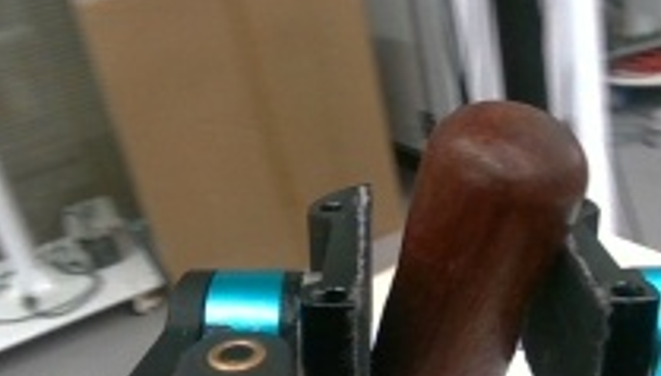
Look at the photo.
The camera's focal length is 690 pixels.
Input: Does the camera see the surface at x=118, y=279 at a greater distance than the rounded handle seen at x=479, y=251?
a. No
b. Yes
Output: b. Yes
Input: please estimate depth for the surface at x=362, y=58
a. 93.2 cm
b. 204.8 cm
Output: b. 204.8 cm
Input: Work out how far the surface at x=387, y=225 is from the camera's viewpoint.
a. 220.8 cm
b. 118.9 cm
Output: a. 220.8 cm
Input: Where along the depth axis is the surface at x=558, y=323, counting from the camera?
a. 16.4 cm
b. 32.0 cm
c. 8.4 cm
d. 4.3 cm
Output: c. 8.4 cm
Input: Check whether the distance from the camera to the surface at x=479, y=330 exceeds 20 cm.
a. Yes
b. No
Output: b. No
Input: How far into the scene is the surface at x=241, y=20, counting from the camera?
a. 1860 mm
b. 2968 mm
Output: a. 1860 mm
